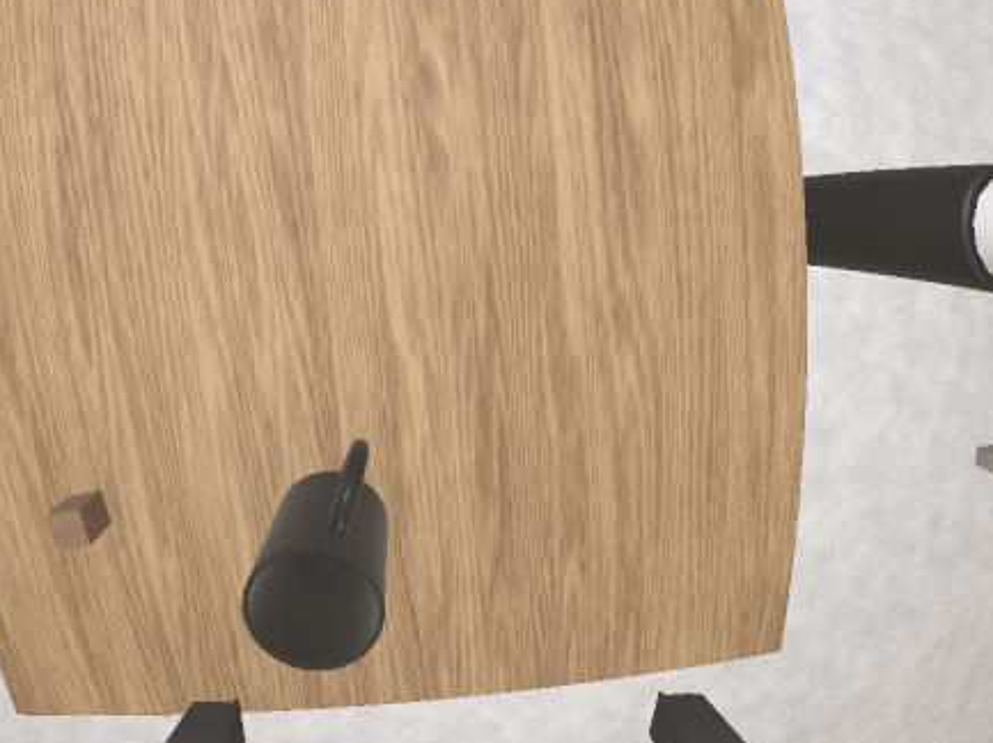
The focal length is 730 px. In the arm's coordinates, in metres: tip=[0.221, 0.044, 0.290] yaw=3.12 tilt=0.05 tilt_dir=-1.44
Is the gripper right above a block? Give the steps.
Block: pixel (79, 521)
Going straight down, the gripper lands at: (415, 382)
Offset right in the picture ≈ -0.195 m
Offset up in the picture ≈ -0.070 m
Picture right, in the arm's axes = (cos(yaw), sin(yaw)) = (cos(3.12), sin(3.12)) = (-1.000, 0.022)
Picture up, in the arm's axes = (-sin(yaw), cos(yaw)) = (-0.022, -1.000)
Move = offset right × picture right + offset up × picture up = -0.195 × (-1.000, 0.022) + (-0.070) × (-0.022, -1.000) = (0.197, 0.066) m
New position = tip + move = (0.221, 0.044) + (0.197, 0.066) = (0.418, 0.110) m
Length of the move = √(0.197² + 0.066²) = 0.208 m
Lined up (within 0.02 m)? 0.208 ≥ 0.02, so no
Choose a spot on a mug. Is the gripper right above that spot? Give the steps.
Mug: pixel (322, 590)
Going straight down, the gripper lands at: (415, 382)
Offset right in the picture ≈ -0.055 m
Offset up in the picture ≈ -0.115 m
Picture right, in the arm's axes = (cos(yaw), sin(yaw)) = (cos(3.12), sin(3.12)) = (-1.000, 0.022)
Picture up, in the arm's axes = (-sin(yaw), cos(yaw)) = (-0.022, -1.000)
Move = offset right × picture right + offset up × picture up = -0.055 × (-1.000, 0.022) + (-0.115) × (-0.022, -1.000) = (0.058, 0.114) m
New position = tip + move = (0.221, 0.044) + (0.058, 0.114) = (0.279, 0.158) m
Length of the move = √(0.058² + 0.114²) = 0.128 m
Lined up (within 0.02 m)? 0.128 ≥ 0.02, so no
